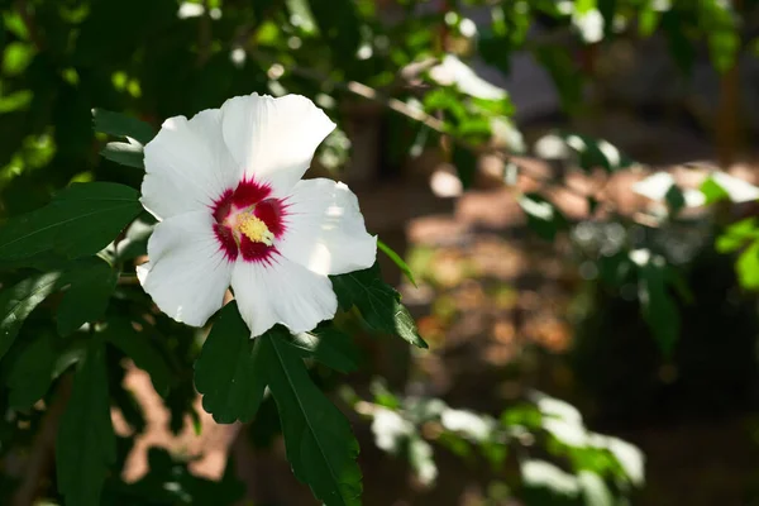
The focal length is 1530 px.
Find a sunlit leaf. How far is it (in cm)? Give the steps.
Position in the image: (376, 304)
Edges: (340, 275), (426, 345)
Apparent size = √((426 − 340)² + (345 − 275)²) = 111 px
Real size ≈ 4.5 cm
Distance = focal length × real size / apparent size = 1530 × 4.5 / 111 = 62.0 cm
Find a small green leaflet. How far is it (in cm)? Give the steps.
Position in the image: (232, 368)
Edges: (230, 423), (233, 301)
Apparent size = √((233 − 230)² + (423 − 301)²) = 122 px
Real size ≈ 4.8 cm
Distance = focal length × real size / apparent size = 1530 × 4.8 / 122 = 60.2 cm
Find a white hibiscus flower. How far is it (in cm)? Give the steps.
Position in the image: (249, 215)
Edges: (209, 109), (295, 332)
Apparent size = √((295 − 209)² + (332 − 109)²) = 239 px
Real size ≈ 9.5 cm
Distance = focal length × real size / apparent size = 1530 × 9.5 / 239 = 60.8 cm
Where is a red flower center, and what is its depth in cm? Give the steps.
Position in the image: (248, 222)
Edges: (248, 261), (249, 180)
Apparent size = √((249 − 248)² + (261 − 180)²) = 81 px
Real size ≈ 3.3 cm
Distance = focal length × real size / apparent size = 1530 × 3.3 / 81 = 62.3 cm
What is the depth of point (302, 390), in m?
0.627
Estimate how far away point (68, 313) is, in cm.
64.6
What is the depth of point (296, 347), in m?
0.630
